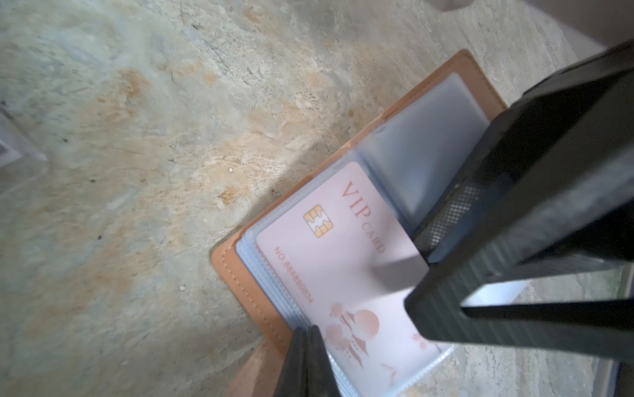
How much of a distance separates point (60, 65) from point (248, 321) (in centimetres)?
11.6

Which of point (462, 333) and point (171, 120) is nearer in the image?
point (462, 333)

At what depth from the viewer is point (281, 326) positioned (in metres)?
0.09

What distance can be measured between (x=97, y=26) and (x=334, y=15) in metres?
0.13

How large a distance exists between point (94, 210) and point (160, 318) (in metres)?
0.04

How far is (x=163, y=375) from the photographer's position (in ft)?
0.25

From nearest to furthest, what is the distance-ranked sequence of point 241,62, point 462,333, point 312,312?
point 462,333 < point 312,312 < point 241,62

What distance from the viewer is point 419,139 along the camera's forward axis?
106 millimetres

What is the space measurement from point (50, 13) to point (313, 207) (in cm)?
12.5

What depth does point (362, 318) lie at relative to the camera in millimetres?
94

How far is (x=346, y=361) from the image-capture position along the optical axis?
9.3cm

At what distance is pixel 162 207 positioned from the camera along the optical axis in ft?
0.28

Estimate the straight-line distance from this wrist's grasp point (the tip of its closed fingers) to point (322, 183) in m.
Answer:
0.06

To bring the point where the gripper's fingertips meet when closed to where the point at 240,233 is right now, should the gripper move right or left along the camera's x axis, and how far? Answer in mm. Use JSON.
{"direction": "left", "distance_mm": 29}

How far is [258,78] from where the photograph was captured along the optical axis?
11.5cm

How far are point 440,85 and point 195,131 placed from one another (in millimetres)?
117

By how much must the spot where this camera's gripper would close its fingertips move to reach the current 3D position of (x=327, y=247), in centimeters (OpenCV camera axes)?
(0.8, -3.4, 0.1)

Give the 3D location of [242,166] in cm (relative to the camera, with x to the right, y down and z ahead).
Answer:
(-3.0, -1.8, 10.2)

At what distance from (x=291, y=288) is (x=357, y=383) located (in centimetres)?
4.7

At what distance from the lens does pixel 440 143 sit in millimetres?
106

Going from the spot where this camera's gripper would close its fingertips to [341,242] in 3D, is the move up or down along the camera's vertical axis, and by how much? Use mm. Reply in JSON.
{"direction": "up", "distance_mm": 36}

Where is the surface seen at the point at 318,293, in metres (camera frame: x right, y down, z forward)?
(0.005, 0.034, 0.094)

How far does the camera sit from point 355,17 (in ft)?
0.51

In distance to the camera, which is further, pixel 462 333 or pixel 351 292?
pixel 351 292

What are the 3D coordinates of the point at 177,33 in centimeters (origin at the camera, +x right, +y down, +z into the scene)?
(-6.1, -7.7, 10.4)

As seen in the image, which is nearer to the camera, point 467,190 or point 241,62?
point 467,190

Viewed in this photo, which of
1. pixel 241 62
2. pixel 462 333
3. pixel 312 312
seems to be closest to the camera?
pixel 462 333
